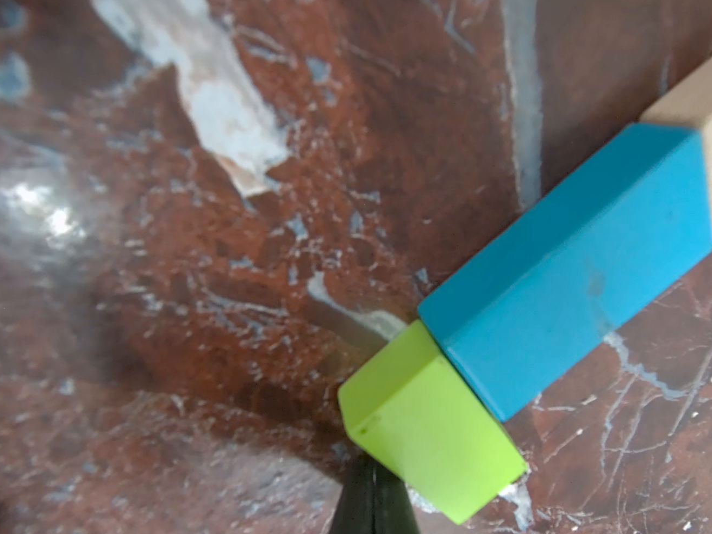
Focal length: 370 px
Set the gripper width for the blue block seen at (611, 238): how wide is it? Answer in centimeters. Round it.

3 centimeters.

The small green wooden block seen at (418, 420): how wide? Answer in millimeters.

24 millimeters.

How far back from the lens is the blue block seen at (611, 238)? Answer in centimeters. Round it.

7 centimeters.

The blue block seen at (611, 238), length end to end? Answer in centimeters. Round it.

6 centimeters.

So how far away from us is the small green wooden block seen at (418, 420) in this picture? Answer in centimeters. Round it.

8 centimeters.

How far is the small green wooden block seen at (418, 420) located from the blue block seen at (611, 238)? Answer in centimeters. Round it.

5 centimeters.

